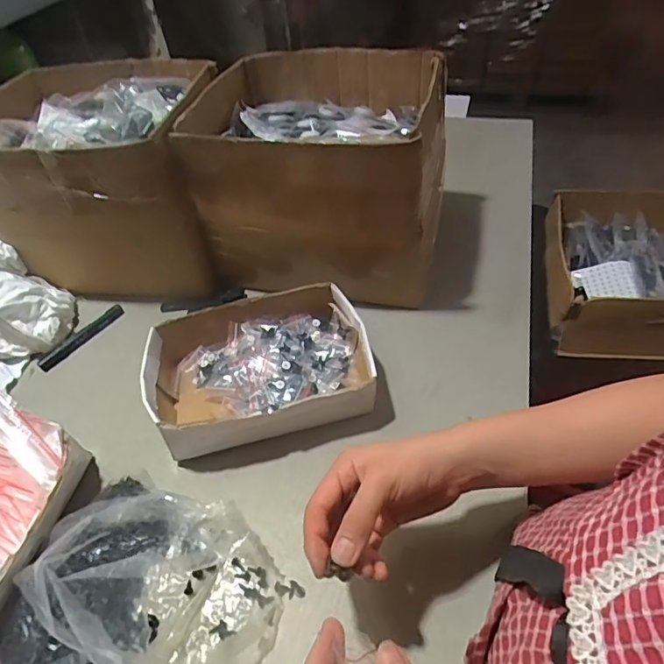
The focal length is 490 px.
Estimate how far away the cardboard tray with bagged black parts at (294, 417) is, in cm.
59.3
